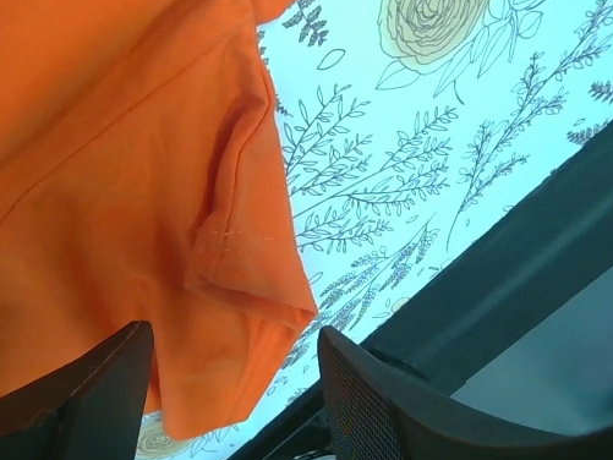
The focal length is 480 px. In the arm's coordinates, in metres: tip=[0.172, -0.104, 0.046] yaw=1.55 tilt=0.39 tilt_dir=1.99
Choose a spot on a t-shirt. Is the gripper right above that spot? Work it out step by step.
T-shirt: pixel (69, 178)
Going straight down, the gripper lands at: (215, 301)
Error right in the picture ≈ -0.037 m
Error up in the picture ≈ 0.045 m
Picture right, in the arm's axes = (cos(yaw), sin(yaw)) = (cos(1.55), sin(1.55)) = (0.021, 1.000)
Picture up, in the arm's axes = (-sin(yaw), cos(yaw)) = (-1.000, 0.021)
Move = error right · picture right + error up · picture up = -0.037 · (0.021, 1.000) + 0.045 · (-1.000, 0.021) = (-0.046, -0.036) m
Goal = tip + move = (0.172, -0.104) + (-0.046, -0.036) = (0.126, -0.140) m
Distance to move = √((-0.046)² + (-0.036)²) = 0.058 m
Lined up (within 0.02 m)? 0.058 ≥ 0.02, so no
